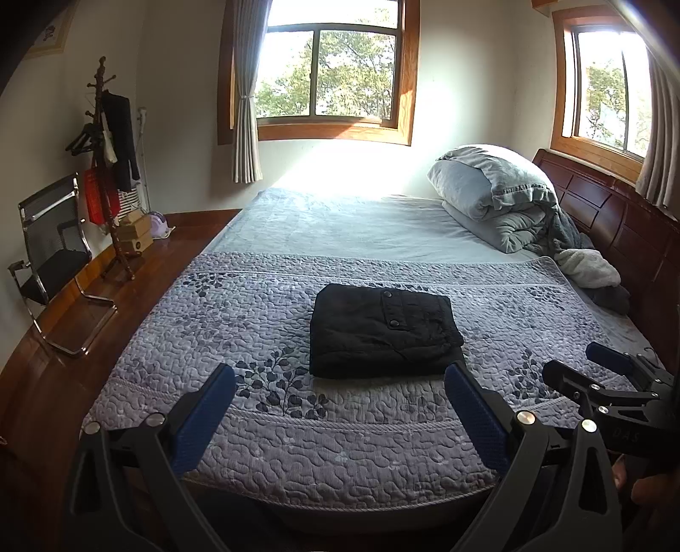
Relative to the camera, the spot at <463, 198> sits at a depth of 117 cm.
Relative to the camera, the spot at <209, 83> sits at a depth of 153 cm.
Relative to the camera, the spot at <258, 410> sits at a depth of 42 cm.
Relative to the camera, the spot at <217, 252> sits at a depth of 91 cm.
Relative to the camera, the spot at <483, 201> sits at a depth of 104 cm.
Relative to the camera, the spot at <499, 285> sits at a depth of 82 cm.
